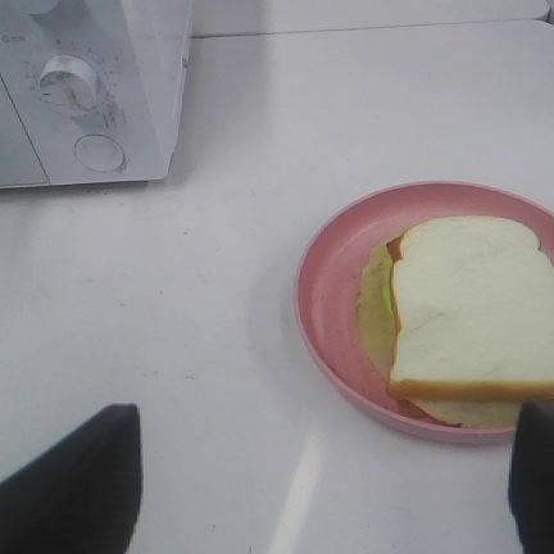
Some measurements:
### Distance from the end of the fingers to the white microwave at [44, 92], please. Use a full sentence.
From the fingertips, the distance to the white microwave comes to 0.393 m.

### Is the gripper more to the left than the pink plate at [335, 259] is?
yes

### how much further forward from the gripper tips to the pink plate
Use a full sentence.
Counting only the direction the gripper points, the pink plate is ahead of the jaw tips by 0.335 m.

